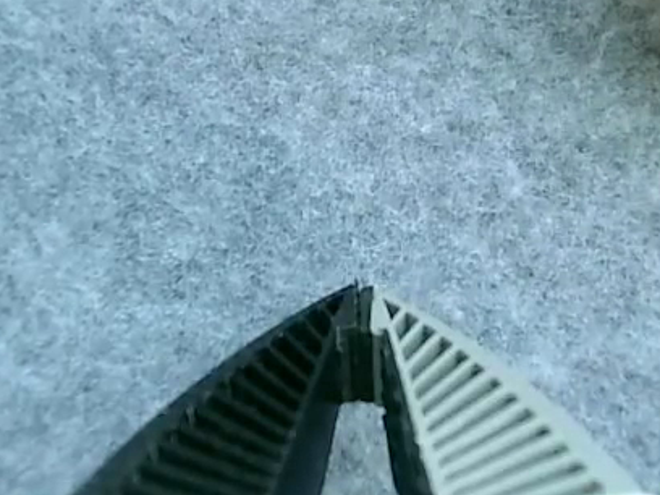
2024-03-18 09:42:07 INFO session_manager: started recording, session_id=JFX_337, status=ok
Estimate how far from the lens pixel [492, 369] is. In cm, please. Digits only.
10.3
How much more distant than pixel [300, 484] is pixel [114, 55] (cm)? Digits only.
3.6
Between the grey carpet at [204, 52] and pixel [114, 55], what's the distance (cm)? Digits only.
1.6
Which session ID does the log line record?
JFX_337
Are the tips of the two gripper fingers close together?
Yes, the two fingertips meet.
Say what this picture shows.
It shows a ribbed two-finger gripper with its tips together over a mottled grey, fuzzy surface.
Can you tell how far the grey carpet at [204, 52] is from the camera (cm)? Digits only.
13.6
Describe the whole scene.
Two ribbed gripper fingers reach in from the bottom edge and come together at a point, the left one looking dark and the right one pale. Behind them is a speckled grey, felt-like surface with a bluish tint. The top right corner is darker, and no separate object is clearly visible on the surface.
